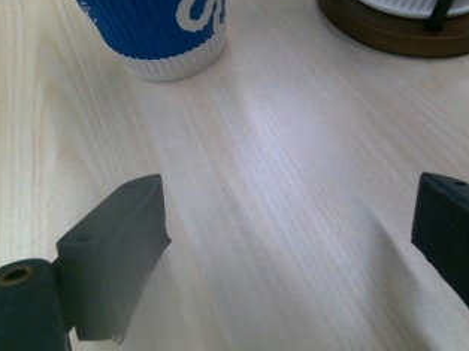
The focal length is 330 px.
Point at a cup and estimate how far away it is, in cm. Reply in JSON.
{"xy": [162, 27], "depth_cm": 13.2}
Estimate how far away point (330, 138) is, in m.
0.138
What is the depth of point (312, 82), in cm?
15.3
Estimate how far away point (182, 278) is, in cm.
11.4
